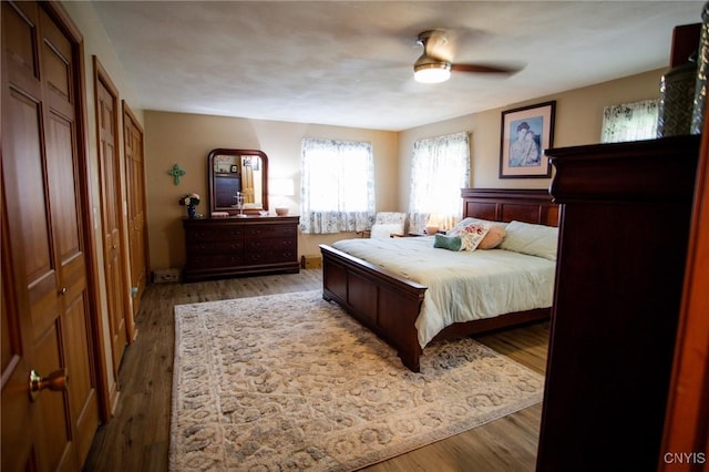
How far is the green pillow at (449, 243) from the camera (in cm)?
397.9
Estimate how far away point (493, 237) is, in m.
4.08
